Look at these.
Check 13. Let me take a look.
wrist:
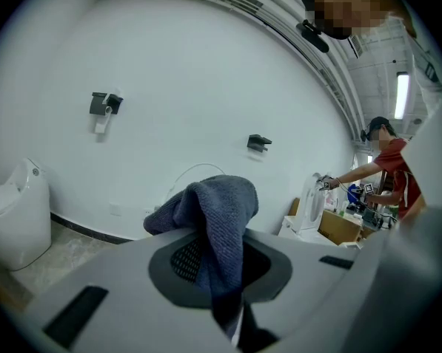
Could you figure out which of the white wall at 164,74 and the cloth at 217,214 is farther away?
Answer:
white wall
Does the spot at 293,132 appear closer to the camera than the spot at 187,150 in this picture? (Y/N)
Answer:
N
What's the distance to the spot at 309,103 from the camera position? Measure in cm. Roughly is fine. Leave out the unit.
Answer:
109
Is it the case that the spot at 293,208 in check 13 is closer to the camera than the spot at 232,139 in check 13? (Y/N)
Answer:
N
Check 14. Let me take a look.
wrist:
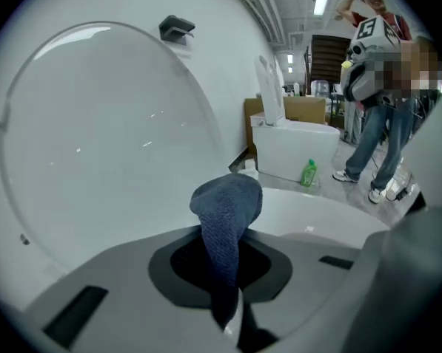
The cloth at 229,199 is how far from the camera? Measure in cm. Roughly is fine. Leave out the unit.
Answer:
9
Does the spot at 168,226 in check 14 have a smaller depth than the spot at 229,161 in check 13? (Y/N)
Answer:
Y
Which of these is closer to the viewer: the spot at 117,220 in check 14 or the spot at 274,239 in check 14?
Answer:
spot at 274,239 in check 14
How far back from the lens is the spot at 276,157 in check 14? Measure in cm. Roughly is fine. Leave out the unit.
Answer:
85
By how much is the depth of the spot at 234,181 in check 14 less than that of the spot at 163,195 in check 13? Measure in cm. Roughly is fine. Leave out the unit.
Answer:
61
